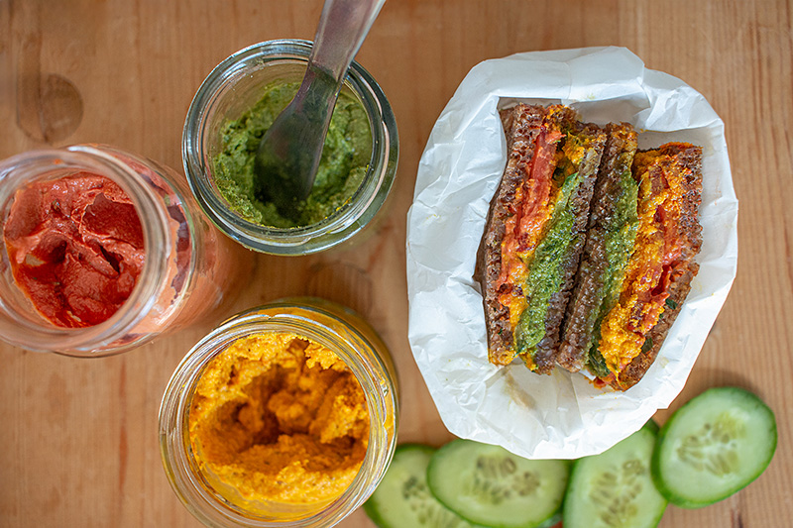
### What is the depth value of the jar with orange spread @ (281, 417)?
32.3 cm

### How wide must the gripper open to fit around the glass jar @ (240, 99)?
7.9 cm

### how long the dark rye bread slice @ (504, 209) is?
9.9 cm

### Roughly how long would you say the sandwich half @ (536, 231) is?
10.1 cm

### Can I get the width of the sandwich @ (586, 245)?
9.5 cm

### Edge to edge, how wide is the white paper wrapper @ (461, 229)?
13.0 cm

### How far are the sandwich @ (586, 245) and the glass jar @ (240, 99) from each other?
14.8 cm

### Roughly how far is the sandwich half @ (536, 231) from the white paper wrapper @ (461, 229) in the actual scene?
2.9 cm

